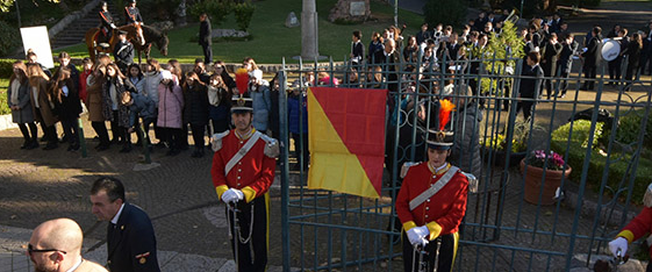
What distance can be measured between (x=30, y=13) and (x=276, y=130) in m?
27.9

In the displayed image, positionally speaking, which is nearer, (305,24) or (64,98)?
(64,98)

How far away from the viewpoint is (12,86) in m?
9.62

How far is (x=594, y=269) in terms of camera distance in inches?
186

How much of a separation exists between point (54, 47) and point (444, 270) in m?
27.9

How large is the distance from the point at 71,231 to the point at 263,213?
2.56 meters

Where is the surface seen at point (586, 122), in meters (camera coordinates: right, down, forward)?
(4.48, -0.23, 9.50)

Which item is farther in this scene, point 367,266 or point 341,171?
point 367,266

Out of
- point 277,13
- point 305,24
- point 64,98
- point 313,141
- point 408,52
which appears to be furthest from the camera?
point 277,13

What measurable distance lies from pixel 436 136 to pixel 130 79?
710 cm

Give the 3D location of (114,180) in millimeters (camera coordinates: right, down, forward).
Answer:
(-1461, 308, 3763)

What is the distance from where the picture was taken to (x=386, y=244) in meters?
6.72

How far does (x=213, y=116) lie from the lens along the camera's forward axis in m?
9.54

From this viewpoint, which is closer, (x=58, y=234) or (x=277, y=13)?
(x=58, y=234)

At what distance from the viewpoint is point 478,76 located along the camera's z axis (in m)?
4.14

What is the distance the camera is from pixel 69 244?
280cm

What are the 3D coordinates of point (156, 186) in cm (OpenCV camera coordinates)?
(-270, 80, 867)

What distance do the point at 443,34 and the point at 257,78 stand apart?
12546 millimetres

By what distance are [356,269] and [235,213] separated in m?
1.74

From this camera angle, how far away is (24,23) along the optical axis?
2918cm

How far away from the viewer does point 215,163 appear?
5215 millimetres

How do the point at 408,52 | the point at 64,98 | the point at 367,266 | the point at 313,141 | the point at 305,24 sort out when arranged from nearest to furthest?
the point at 313,141
the point at 367,266
the point at 64,98
the point at 408,52
the point at 305,24

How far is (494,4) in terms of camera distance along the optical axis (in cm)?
4080
